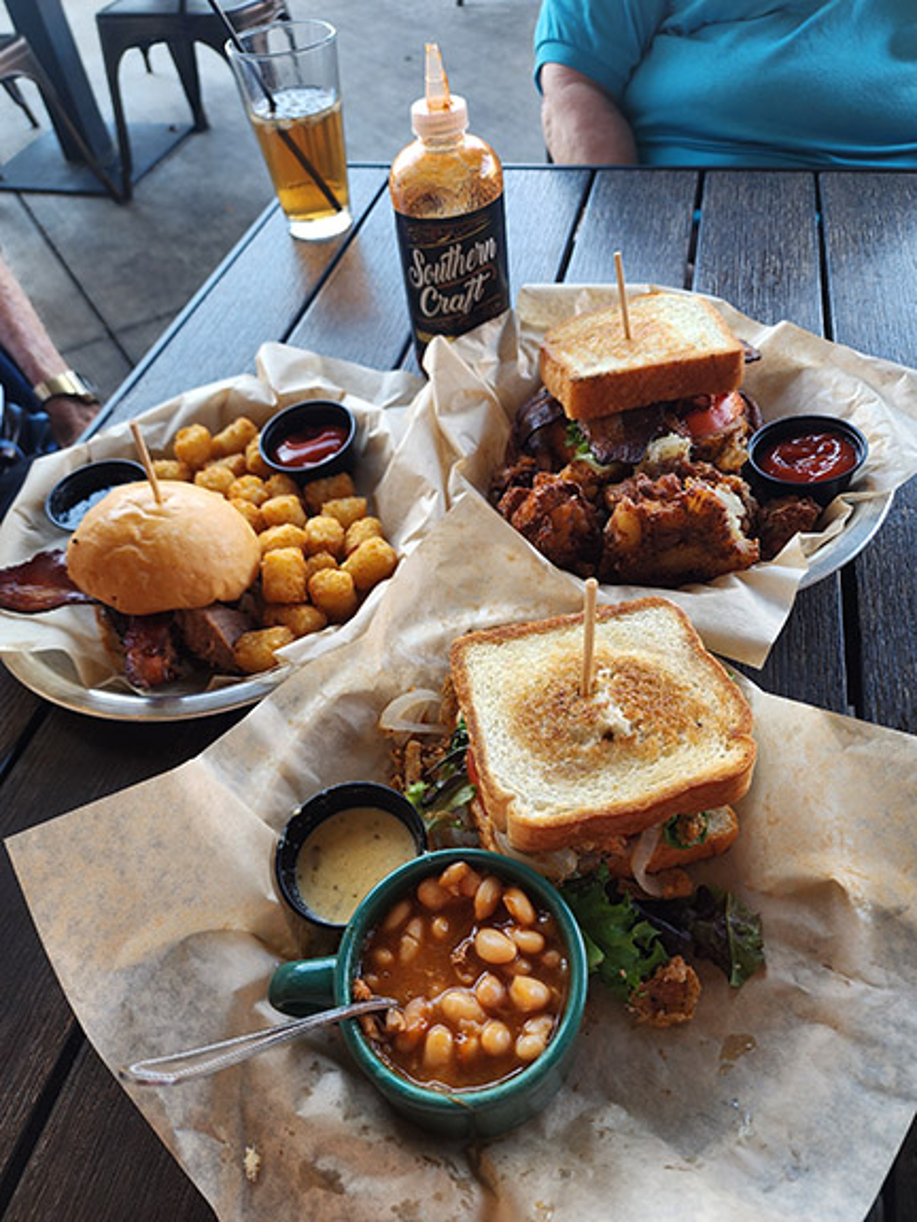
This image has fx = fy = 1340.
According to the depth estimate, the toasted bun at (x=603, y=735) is 21.7 in from the camera.
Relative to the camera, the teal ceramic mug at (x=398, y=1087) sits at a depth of 18.3 in.
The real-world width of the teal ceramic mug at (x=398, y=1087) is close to 3.7 in.
